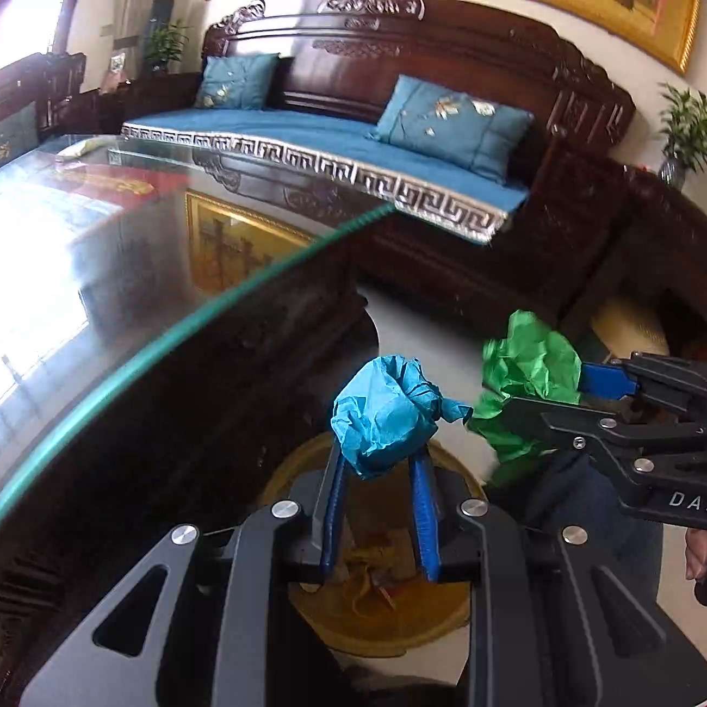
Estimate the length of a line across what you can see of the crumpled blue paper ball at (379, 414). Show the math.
Real size ~ 3.7 cm
Edges: (339, 440), (430, 383)
Apparent size = sqrt((430 - 339)**2 + (440 - 383)**2) = 107 px
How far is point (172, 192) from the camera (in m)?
0.260
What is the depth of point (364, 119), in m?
1.103
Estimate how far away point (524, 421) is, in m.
0.134
